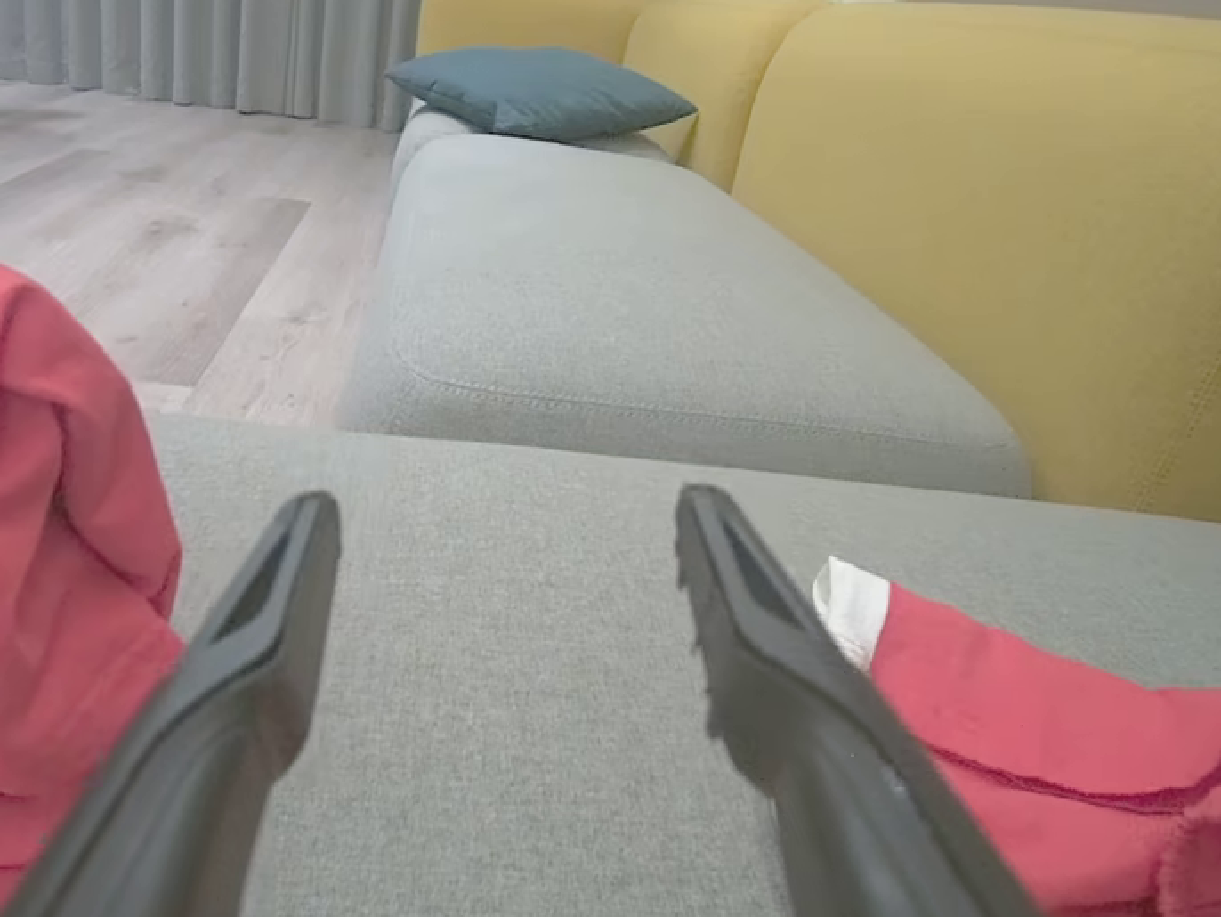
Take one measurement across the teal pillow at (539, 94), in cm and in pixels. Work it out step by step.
Real size ≈ 53.7 cm
Edges: (410, 94), (675, 94)
Size in pixels = 675 - 410 = 265 px
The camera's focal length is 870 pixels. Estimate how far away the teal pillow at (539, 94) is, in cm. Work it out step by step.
Distance = focal length × real size / size in pixels = 870 × 53.7 / 265 = 176.3 cm
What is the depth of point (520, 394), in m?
0.644
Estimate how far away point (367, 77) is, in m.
3.459
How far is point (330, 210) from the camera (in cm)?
230.4
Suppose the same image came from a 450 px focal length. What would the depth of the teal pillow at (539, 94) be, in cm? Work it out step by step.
Distance = focal length × real size / size in pixels = 450 × 53.7 / 265 = 91.2 cm
